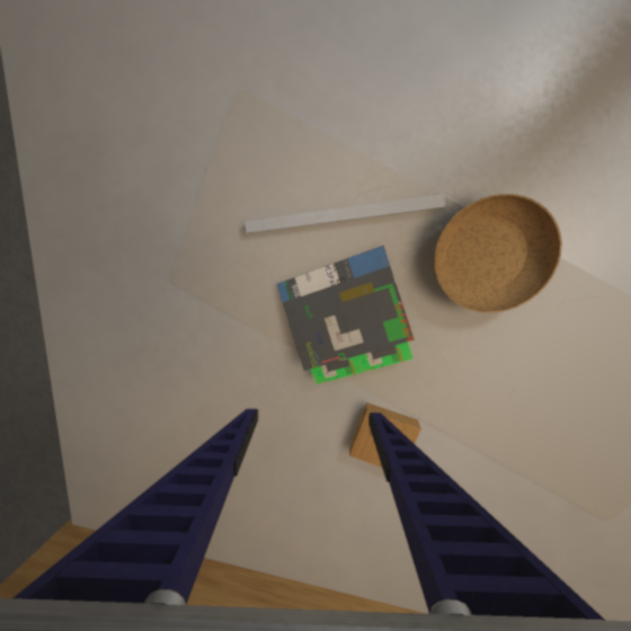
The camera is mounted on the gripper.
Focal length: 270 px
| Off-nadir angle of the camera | 16 deg |
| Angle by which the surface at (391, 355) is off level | 0 deg |
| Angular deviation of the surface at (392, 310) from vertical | 79 deg |
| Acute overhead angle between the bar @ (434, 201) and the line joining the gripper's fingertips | 8 deg |
